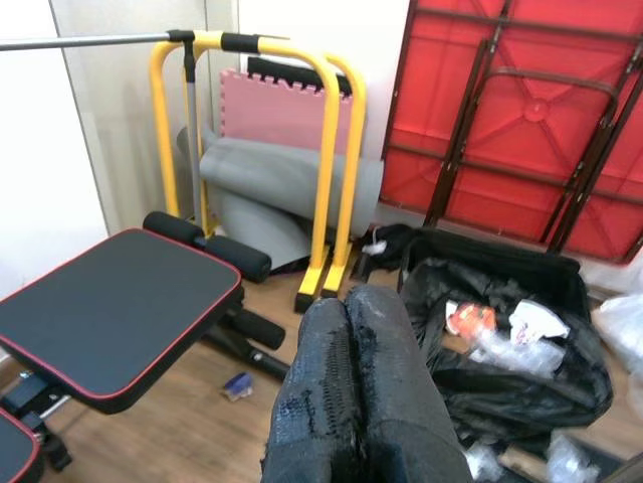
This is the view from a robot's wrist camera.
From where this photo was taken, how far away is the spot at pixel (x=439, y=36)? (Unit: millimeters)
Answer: 1163 millimeters
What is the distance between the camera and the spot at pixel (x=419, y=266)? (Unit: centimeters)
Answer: 107.3 centimeters
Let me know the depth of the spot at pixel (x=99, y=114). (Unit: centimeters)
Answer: 109.1 centimeters
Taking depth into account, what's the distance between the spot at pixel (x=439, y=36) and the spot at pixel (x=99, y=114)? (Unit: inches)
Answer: 38.3 inches
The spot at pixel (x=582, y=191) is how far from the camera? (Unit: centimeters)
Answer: 118.5 centimeters
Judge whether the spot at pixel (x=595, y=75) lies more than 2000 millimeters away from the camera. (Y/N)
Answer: N
